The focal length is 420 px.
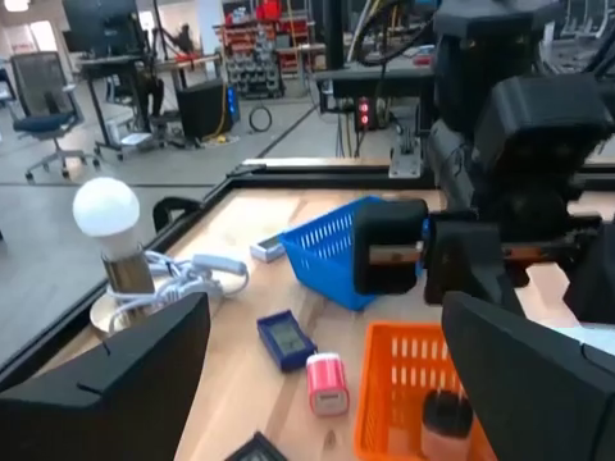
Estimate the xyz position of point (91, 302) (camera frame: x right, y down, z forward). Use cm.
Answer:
(-23.2, 7.8, 43.4)

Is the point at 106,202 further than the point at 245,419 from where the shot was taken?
Yes

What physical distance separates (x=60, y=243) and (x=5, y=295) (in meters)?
0.574

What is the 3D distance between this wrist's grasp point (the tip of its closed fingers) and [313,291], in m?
0.346

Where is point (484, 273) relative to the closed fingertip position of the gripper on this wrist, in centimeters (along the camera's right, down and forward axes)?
(7.5, -0.1, 8.2)

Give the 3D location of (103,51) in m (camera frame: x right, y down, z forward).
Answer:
(-2.017, -1.764, 4.001)

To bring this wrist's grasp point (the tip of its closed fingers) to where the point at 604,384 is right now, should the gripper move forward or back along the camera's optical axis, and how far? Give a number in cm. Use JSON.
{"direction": "back", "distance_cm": 4.8}

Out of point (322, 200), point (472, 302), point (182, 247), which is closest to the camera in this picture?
point (472, 302)

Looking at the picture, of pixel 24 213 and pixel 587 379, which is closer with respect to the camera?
pixel 587 379

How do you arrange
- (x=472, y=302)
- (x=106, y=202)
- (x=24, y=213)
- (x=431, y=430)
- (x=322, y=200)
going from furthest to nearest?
(x=24, y=213) > (x=322, y=200) > (x=106, y=202) > (x=431, y=430) > (x=472, y=302)

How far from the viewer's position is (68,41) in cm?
390.4

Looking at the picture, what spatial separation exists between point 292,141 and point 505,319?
14.071ft

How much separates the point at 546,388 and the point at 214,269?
1.335 ft

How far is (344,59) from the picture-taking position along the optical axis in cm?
108.7

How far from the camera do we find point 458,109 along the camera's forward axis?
25.9cm

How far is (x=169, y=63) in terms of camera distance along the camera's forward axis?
4608 millimetres

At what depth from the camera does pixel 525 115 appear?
0.602 ft

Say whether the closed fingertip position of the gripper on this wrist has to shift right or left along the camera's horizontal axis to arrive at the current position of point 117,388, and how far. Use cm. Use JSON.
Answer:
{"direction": "left", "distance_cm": 3.4}

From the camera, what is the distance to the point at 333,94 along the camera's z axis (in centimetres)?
109.4

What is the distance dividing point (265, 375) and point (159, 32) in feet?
16.424

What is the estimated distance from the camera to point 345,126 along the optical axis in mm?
1282

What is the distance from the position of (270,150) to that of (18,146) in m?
3.346

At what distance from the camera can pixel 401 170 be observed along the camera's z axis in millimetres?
706

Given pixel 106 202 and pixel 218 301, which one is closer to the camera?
pixel 106 202

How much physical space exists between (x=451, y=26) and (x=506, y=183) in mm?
95

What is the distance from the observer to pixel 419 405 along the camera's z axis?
0.301 m

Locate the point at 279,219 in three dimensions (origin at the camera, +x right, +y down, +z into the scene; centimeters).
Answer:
(-4.2, -1.6, 62.8)
